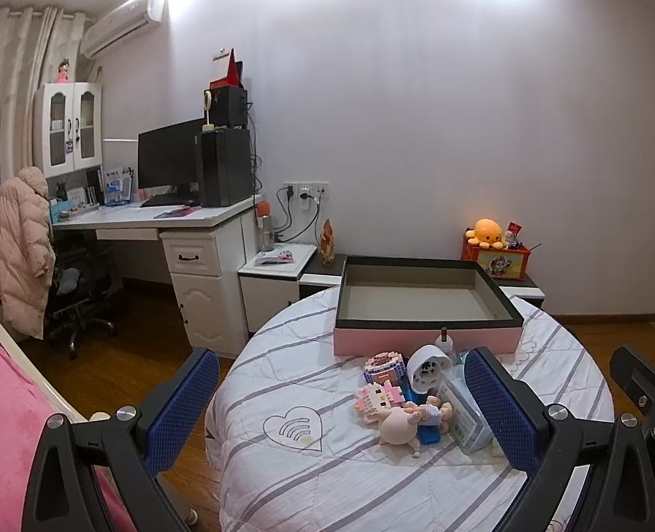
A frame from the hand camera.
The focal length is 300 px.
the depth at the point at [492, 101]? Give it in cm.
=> 116 centimeters
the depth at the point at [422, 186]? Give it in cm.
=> 141 centimeters
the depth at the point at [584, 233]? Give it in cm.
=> 127 centimeters
